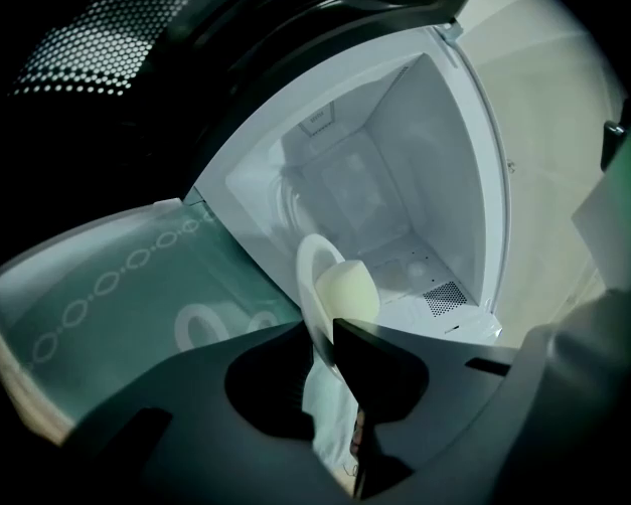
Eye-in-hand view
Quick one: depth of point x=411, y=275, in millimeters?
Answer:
Depth: 257 millimeters.
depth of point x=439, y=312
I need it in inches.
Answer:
7.0 inches or so.
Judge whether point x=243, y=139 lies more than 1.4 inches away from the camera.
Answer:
Yes
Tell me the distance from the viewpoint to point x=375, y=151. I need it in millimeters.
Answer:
275 millimeters.
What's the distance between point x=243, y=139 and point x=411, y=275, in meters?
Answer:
approx 0.312 meters
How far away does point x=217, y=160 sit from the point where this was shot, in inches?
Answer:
That's 3.7 inches.
